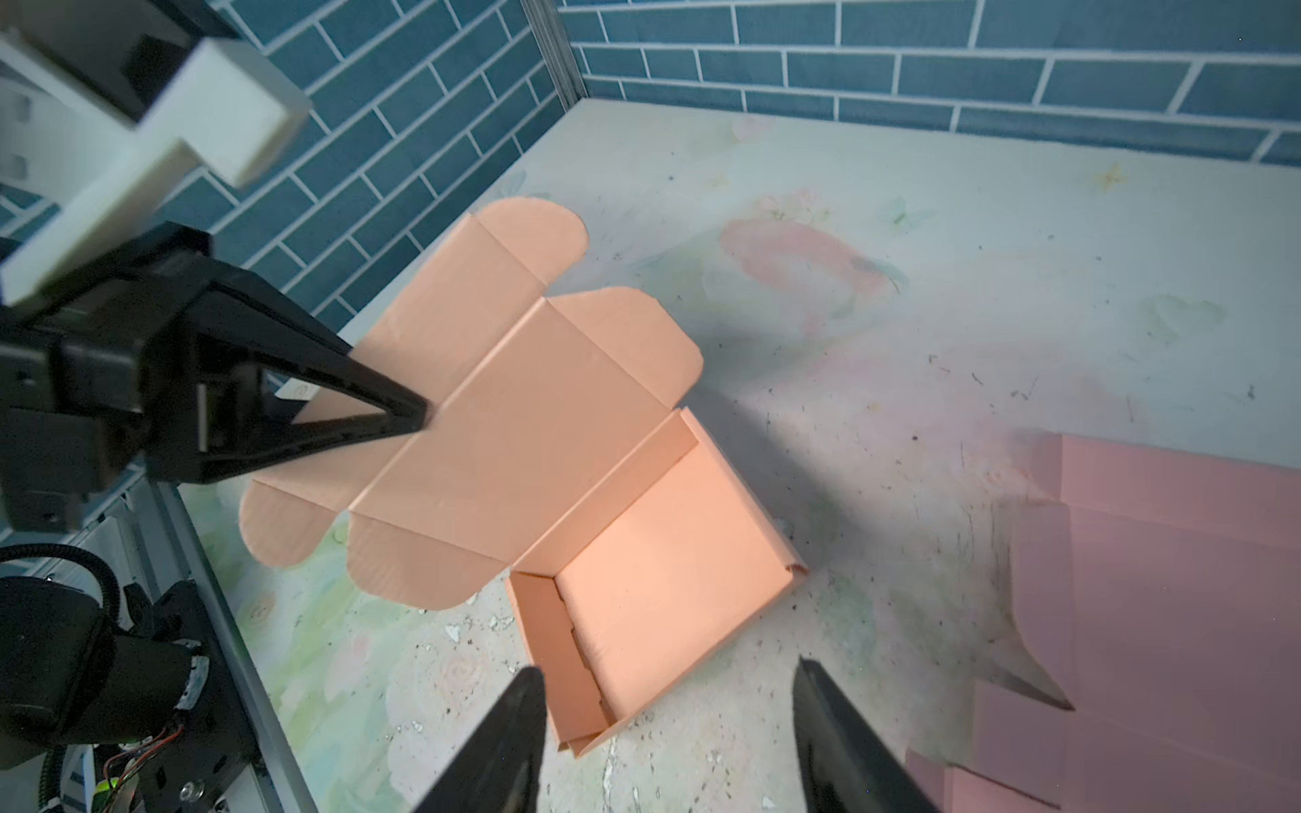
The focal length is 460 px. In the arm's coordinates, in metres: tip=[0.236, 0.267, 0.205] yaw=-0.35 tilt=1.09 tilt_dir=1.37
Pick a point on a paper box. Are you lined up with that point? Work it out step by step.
Paper box: at (558, 478)
Going straight down, the gripper lands at: (758, 735)
Offset right in the picture ≈ -0.087 m
Offset up in the picture ≈ 0.111 m
Picture right, in the arm's axes = (cos(yaw), sin(yaw)) = (cos(-0.35), sin(-0.35)) = (0.939, -0.343)
Picture up, in the arm's axes = (-sin(yaw), cos(yaw)) = (0.343, 0.939)
Move = offset right * picture right + offset up * picture up = -0.087 * (0.939, -0.343) + 0.111 * (0.343, 0.939) = (-0.044, 0.134) m
Goal = tip + move = (0.236, 0.267) + (-0.044, 0.134) = (0.192, 0.401) m
Distance to move = sqrt((-0.044)^2 + 0.134^2) = 0.141 m
Lined up (within 0.02 m)? 0.141 >= 0.02, so no
